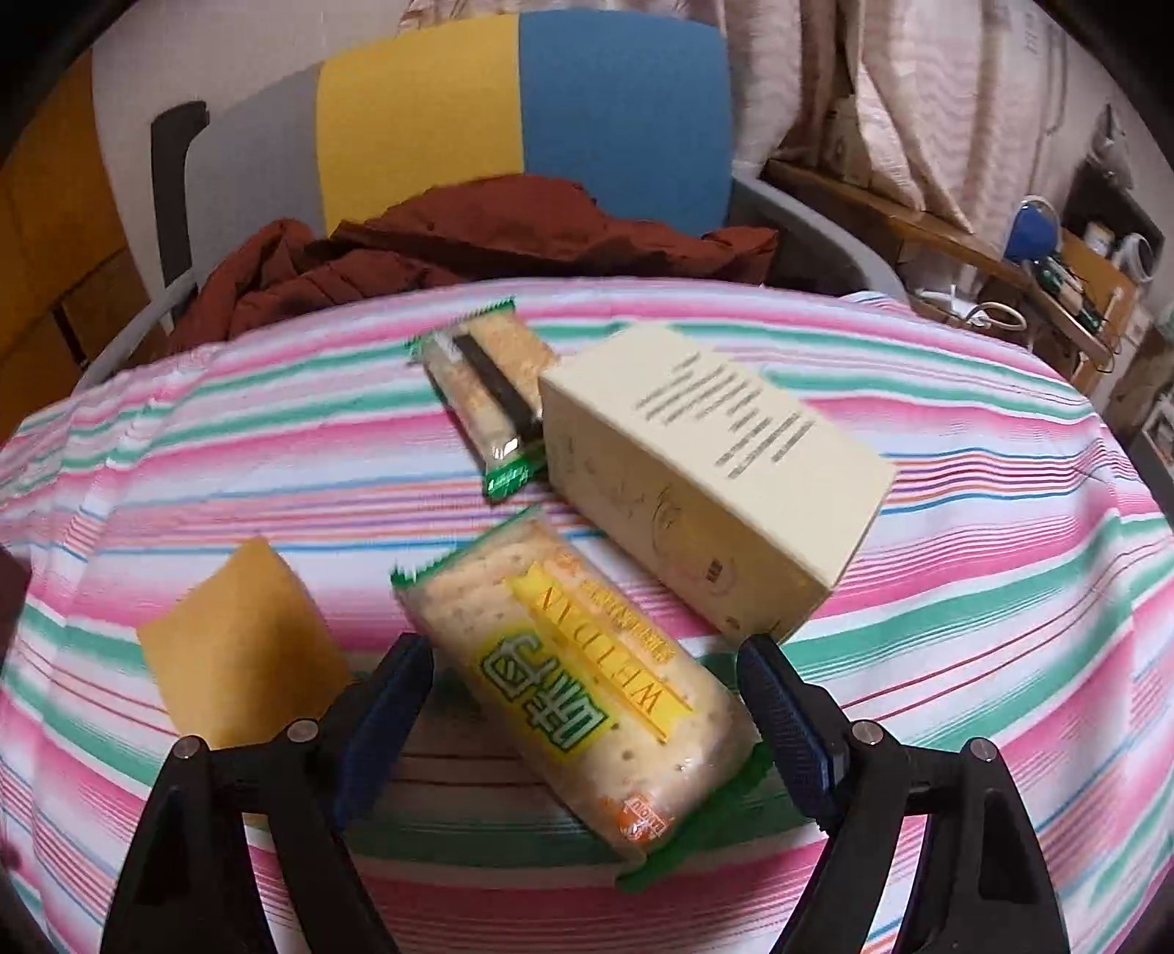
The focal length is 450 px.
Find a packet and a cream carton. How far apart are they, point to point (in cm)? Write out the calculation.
Packet: pixel (483, 359), depth ≈ 18.3 cm
Cream carton: pixel (727, 485), depth ≈ 10.0 cm
Offset across the image ≈ 9.7 cm
Depth offset = 18.3 - 10.0 = 8.3 cm
Straight-line distance = sqrt(offset across the image^2 + depth offset^2) = sqrt(9.7^2 + 8.3^2) = 12.8 cm
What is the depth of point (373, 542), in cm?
14.9
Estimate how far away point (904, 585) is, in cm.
13.4
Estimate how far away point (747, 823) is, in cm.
9.3
